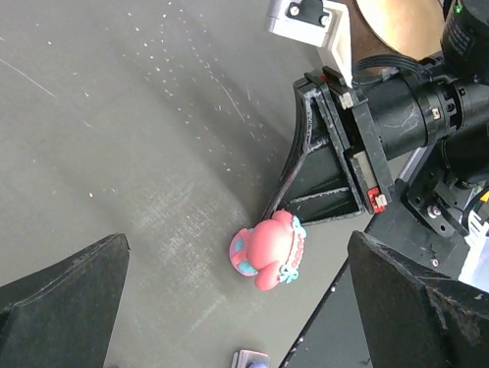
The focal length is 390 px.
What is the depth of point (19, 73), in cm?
27.4
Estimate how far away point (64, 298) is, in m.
0.098
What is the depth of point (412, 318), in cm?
9.3
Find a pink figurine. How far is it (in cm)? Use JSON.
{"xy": [266, 251], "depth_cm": 26.2}
